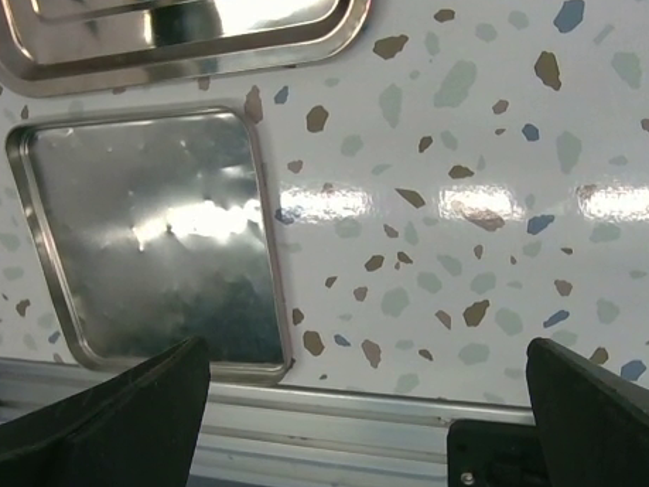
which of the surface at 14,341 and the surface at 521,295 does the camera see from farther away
The surface at 14,341.
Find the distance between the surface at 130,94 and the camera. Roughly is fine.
36 centimetres.
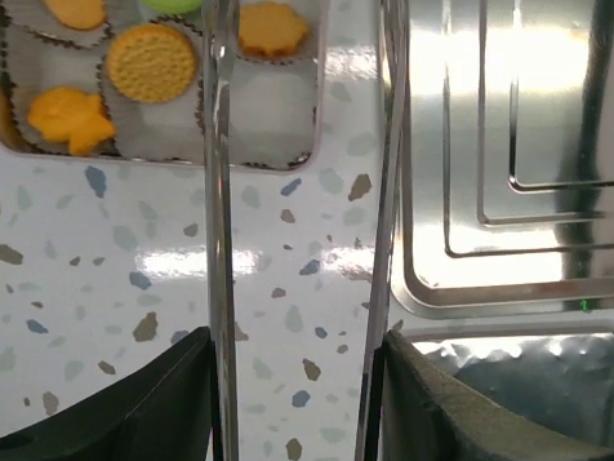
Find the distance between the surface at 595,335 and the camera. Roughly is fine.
36 centimetres.
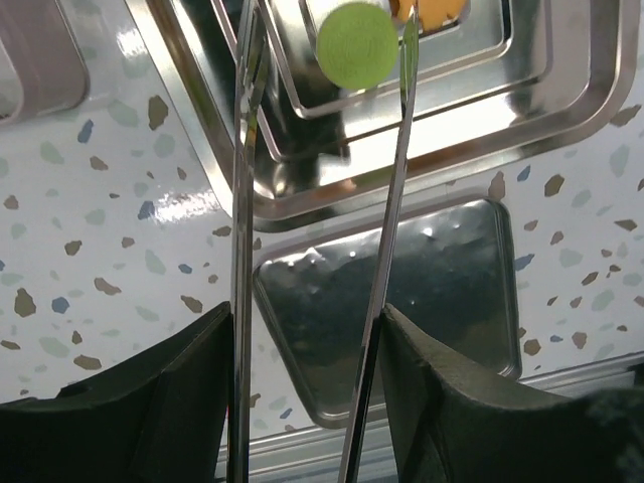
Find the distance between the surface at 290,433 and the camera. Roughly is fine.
37 centimetres.
